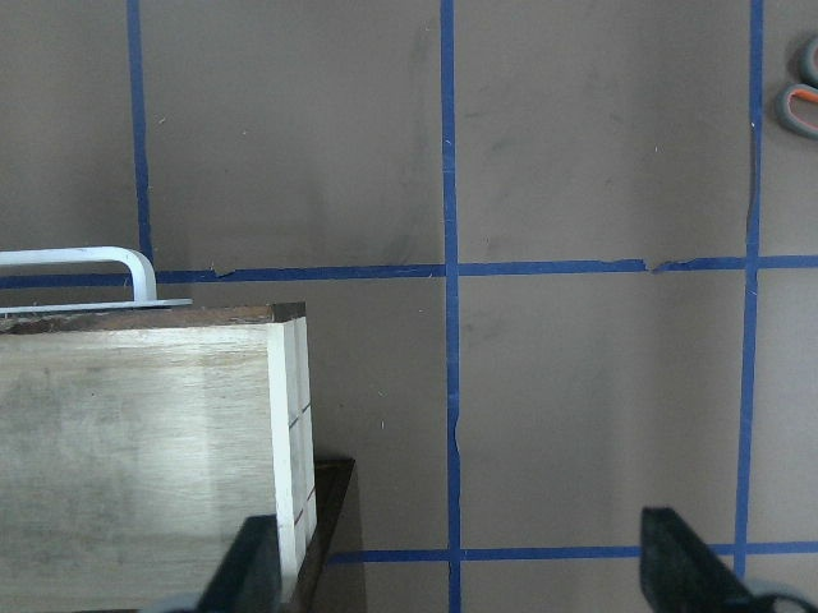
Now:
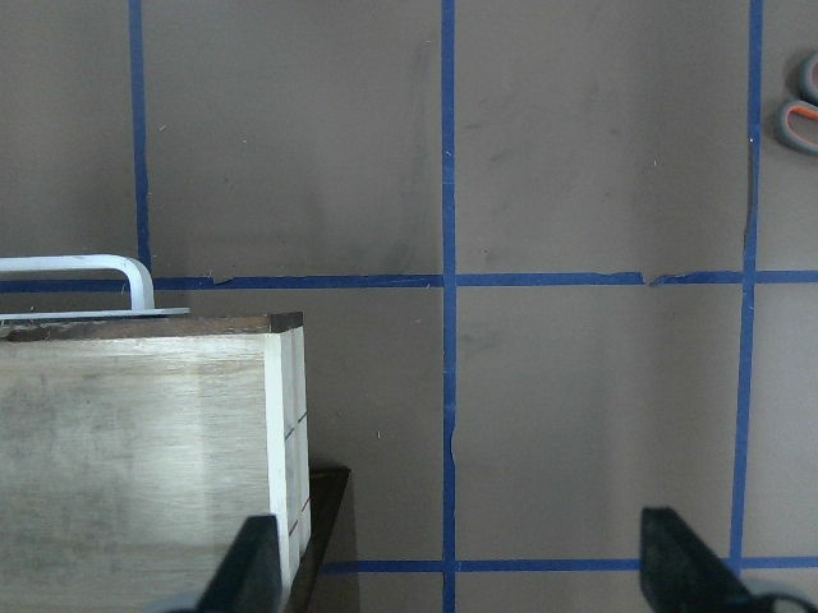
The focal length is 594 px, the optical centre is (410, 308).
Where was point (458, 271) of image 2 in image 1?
[459, 260]
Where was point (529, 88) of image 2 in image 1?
[529, 76]
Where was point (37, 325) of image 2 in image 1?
[40, 317]
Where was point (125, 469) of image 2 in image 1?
[131, 461]
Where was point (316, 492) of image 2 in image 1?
[321, 482]
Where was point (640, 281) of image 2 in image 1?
[643, 268]
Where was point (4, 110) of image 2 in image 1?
[3, 105]
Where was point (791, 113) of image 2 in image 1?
[793, 96]
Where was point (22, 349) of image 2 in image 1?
[26, 342]
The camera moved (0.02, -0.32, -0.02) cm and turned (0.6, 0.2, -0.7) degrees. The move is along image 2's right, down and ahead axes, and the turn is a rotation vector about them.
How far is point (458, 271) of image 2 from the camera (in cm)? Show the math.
Same point in image 1: (459, 260)
Lens distortion: small
With the camera's turn undone = (459, 260) rotated by (-0.6, -0.2, 0.7) degrees = (457, 267)
Disparity in y = 267 - 271 = -4 px, too small to triangulate
Estimated depth: about 47.3 cm
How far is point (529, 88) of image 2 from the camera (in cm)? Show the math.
Same point in image 1: (529, 76)
Lens distortion: small
With the camera's turn undone = (529, 76) rotated by (-0.6, -0.2, 0.7) degrees = (529, 85)
Disparity in y = 85 - 88 = -3 px, too small to triangulate
Estimated depth: about 45.8 cm
